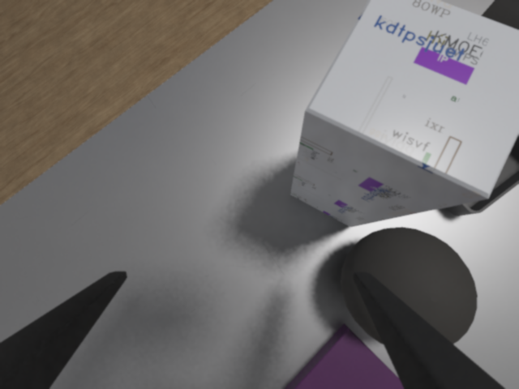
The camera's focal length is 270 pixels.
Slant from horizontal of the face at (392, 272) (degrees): 36
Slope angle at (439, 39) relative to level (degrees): 0
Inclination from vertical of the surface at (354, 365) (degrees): 90
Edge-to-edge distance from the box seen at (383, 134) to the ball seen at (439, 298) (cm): 0.6
